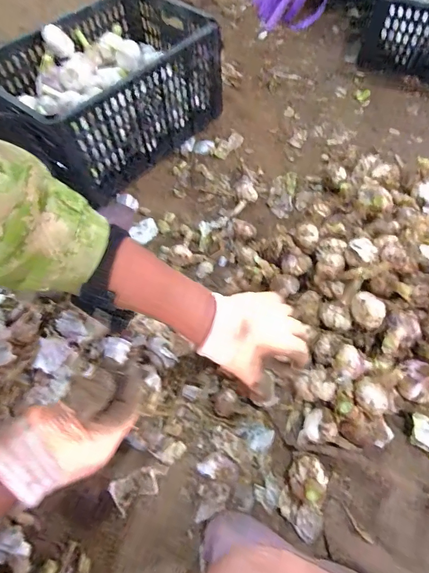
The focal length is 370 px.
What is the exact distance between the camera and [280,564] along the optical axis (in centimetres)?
43.7

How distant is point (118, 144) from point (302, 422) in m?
0.629

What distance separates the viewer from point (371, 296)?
55.8 centimetres

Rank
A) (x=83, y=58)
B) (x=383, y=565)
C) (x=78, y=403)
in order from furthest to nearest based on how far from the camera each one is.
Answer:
(x=83, y=58), (x=383, y=565), (x=78, y=403)

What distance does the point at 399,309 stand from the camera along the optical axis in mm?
559

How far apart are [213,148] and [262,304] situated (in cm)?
56.3

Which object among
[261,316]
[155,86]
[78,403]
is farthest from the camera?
[155,86]

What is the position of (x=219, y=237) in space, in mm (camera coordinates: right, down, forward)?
(10, -99, 745)

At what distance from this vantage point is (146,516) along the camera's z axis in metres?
0.546

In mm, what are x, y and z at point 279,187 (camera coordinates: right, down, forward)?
(146, -222, 814)

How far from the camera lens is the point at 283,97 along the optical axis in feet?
3.253

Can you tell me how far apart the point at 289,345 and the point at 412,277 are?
0.925 feet

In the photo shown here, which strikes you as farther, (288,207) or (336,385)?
(288,207)

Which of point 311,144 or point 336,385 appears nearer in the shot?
point 336,385

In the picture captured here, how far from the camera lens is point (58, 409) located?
294 millimetres

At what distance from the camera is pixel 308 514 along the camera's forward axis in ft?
1.707

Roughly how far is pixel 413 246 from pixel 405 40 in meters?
0.659

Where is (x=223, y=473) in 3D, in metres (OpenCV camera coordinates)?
(0.014, 0.268, 0.556)

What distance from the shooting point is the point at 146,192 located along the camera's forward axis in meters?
0.835

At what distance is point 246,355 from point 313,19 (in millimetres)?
1141

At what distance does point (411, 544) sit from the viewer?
0.494 metres

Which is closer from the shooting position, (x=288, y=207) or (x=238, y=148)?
(x=288, y=207)

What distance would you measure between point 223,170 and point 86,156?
0.295m
